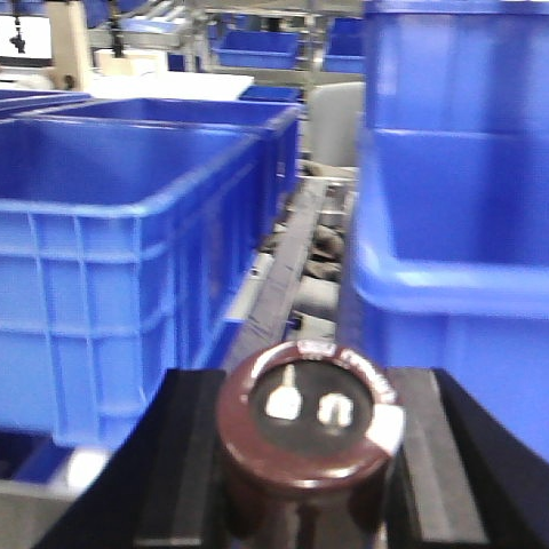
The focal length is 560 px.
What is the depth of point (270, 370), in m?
0.092
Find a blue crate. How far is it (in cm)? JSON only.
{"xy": [480, 65], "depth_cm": 62.7}
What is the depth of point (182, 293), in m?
0.411
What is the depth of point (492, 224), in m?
0.674
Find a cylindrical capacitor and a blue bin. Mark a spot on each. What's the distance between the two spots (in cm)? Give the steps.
Cylindrical capacitor: pixel (310, 416), depth ≈ 8.6 cm
Blue bin: pixel (445, 292), depth ≈ 24.4 cm
Difference across the image ≈ 6.0 cm
Depth difference = 24.4 - 8.6 = 15.8 cm
Total distance = sqrt(difference across the image^2 + depth difference^2) = sqrt(6.0^2 + 15.8^2) = 16.9 cm
